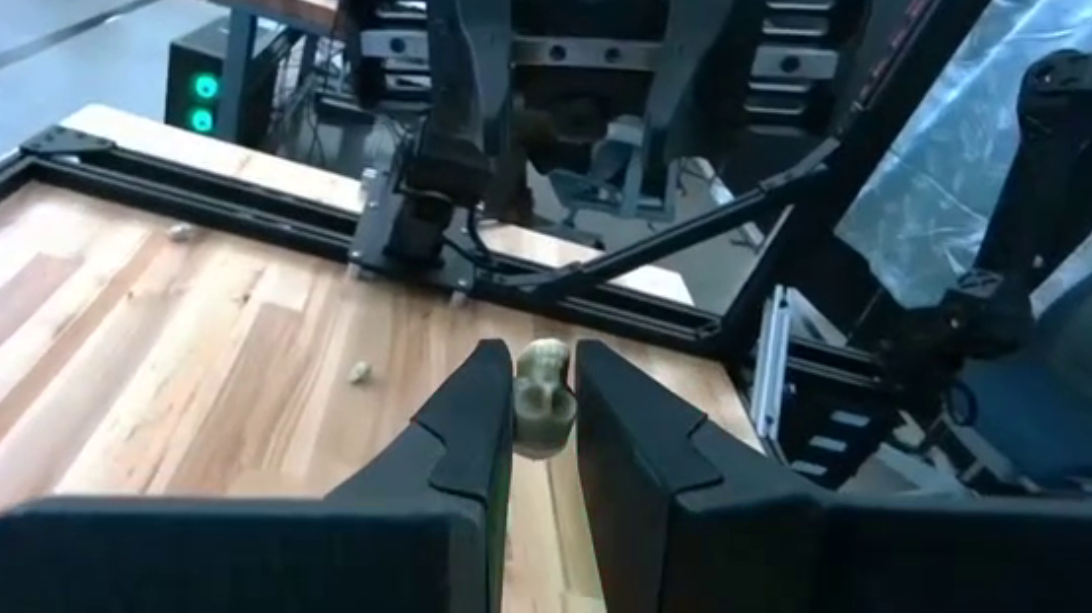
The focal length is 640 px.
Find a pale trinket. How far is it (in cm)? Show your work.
Location: (539, 393)
Opposite edges: (545, 338), (545, 458)
Size in pixels = 458 - 338 = 120 px
True size ≈ 2.2 cm
Distance = focal length × true size / size in pixels = 640 × 2.2 / 120 = 11.7 cm
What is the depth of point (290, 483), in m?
0.420
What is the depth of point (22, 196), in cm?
57.4
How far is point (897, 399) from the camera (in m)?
0.734
